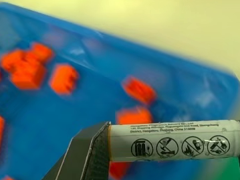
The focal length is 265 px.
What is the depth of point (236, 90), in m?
0.187
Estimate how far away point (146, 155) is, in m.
0.095
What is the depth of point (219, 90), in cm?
19.7
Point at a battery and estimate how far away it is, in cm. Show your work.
Pixel: (174, 140)
Opposite edges: (175, 122), (177, 159)
Size in the image = √((177 - 175)² + (159 - 122)²) = 37 px
Physical size ≈ 1.3 cm
Distance from the camera = focal length · physical size / size in the image = 265 · 1.3 / 37 = 9.3 cm
